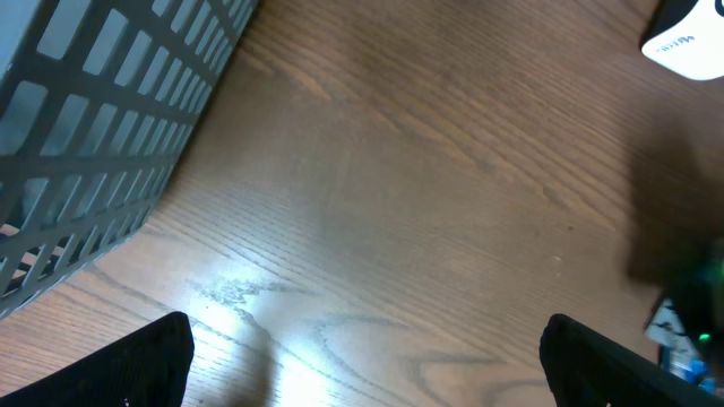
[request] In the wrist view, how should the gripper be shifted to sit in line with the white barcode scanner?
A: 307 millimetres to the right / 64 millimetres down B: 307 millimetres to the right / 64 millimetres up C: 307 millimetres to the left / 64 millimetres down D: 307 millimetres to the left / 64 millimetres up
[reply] B: 307 millimetres to the right / 64 millimetres up
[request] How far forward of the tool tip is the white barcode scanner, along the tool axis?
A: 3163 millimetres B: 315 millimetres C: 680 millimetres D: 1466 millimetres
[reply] B: 315 millimetres
